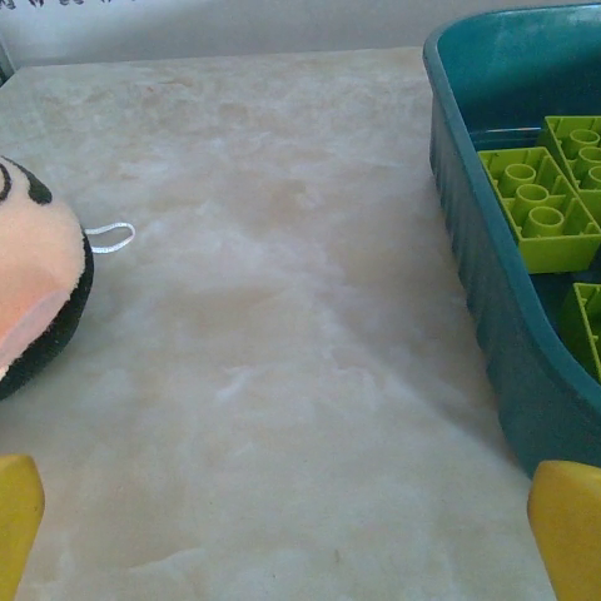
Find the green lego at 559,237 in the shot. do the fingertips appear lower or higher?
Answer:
In the shot, the fingertips appear lower than the green lego at 559,237.
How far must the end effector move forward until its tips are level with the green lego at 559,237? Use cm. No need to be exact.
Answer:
Around 11 centimetres to go.
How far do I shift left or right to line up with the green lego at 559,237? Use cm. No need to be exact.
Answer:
Just about 10 centimetres right.
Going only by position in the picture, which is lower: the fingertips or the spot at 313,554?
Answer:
In the picture, the spot at 313,554 appears lower than the fingertips.
